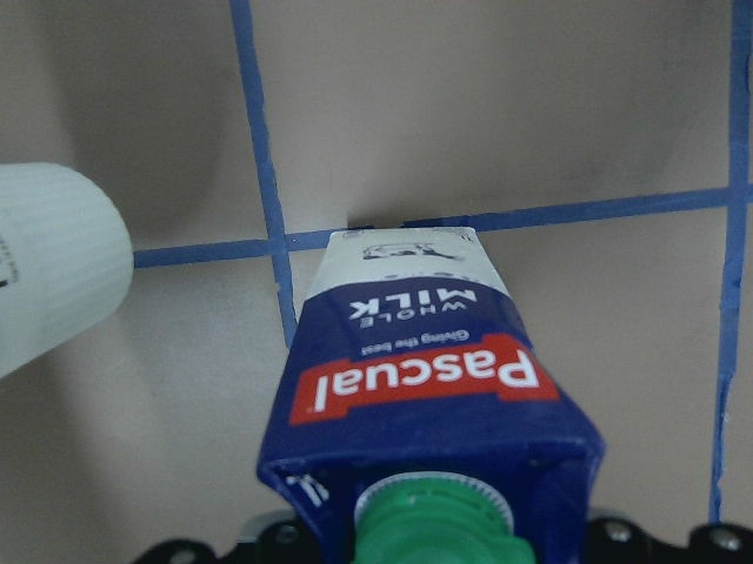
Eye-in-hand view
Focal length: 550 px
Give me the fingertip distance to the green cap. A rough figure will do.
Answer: 6 centimetres.
